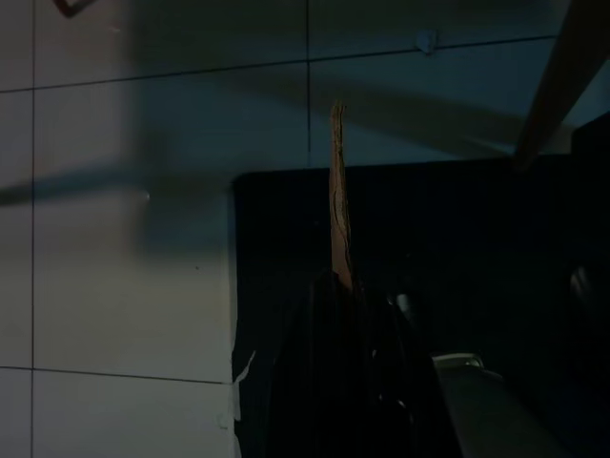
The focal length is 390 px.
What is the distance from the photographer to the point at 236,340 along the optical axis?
731 millimetres

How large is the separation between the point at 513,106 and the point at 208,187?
1.833 ft

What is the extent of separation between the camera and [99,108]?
0.808 meters

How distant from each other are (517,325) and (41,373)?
37.66 inches

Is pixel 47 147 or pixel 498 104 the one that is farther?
pixel 47 147

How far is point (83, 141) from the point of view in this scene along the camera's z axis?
2.676 feet

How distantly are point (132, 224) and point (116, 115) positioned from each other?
232 millimetres

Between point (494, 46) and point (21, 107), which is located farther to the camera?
point (21, 107)

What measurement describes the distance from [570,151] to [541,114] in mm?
224

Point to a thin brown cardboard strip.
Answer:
(335,192)

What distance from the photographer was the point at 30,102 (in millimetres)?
837

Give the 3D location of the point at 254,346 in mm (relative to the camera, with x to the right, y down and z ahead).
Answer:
(-101, 219, 724)

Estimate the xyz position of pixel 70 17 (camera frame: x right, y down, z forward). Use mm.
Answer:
(-507, -451, 812)

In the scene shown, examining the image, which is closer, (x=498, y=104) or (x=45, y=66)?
(x=498, y=104)

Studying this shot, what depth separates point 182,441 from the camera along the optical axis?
75.7 cm

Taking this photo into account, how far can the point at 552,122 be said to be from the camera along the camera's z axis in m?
0.449

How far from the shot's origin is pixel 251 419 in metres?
0.725

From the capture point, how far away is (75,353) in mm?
817
